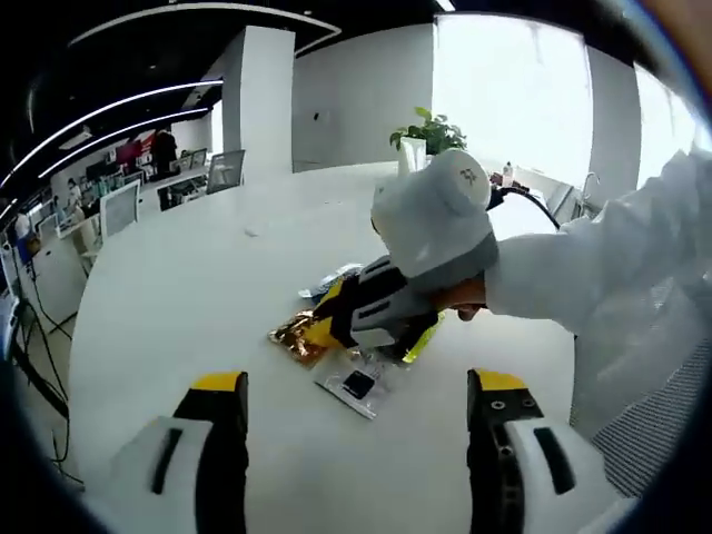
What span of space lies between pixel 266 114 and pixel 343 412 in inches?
121.97

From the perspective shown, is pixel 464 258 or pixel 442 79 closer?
pixel 464 258

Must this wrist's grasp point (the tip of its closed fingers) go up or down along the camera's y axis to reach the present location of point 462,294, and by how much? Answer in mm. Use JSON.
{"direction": "up", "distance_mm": 33}

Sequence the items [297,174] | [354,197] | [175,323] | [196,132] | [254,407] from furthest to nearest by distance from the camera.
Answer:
1. [196,132]
2. [297,174]
3. [354,197]
4. [175,323]
5. [254,407]

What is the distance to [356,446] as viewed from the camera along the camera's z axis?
0.138 metres

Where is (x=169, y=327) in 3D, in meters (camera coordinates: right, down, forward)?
(-0.243, 0.077, 0.218)

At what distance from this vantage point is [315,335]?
214 millimetres

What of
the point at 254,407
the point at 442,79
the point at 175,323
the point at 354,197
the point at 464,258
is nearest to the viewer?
the point at 464,258

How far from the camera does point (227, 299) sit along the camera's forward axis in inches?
10.82

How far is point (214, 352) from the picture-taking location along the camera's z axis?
0.661ft

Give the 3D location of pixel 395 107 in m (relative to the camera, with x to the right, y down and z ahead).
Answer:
(0.413, -1.904, 2.306)

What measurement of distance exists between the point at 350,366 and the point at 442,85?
2841mm

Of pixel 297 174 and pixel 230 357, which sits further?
pixel 297 174

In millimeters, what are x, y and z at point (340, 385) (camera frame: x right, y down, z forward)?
(-17, 102, 185)

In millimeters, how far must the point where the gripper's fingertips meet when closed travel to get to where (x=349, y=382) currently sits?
82

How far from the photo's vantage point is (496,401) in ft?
0.230

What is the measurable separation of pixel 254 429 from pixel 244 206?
63.7cm

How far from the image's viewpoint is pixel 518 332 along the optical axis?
0.233 metres

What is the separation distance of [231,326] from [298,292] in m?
0.098

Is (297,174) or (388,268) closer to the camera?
(388,268)

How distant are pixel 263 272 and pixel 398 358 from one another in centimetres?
23.5

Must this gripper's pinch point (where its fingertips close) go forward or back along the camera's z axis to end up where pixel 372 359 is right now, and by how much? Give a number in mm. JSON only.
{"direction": "forward", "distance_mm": 86}

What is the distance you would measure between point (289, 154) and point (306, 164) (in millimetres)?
665

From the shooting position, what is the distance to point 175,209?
26.58 inches

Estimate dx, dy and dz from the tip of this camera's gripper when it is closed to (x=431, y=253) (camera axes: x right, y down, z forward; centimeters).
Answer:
(4.3, -5.9, 0.5)

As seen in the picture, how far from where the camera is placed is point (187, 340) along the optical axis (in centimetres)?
20.7

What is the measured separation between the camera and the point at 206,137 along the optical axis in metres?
3.541
